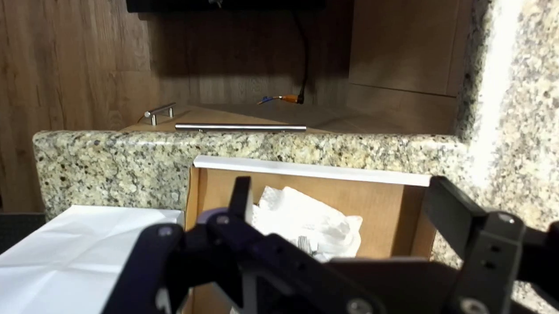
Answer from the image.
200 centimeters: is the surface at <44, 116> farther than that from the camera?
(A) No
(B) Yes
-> A
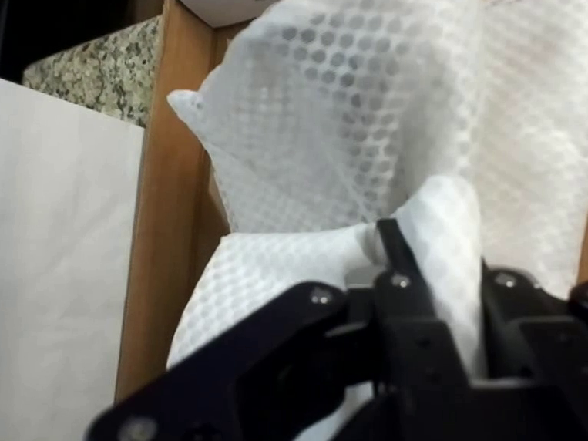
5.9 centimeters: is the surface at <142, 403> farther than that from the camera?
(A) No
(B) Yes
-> B
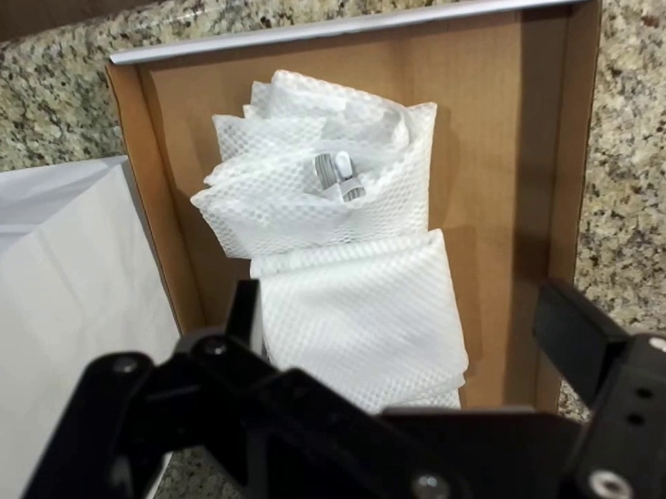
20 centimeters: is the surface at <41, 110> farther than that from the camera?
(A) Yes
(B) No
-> A
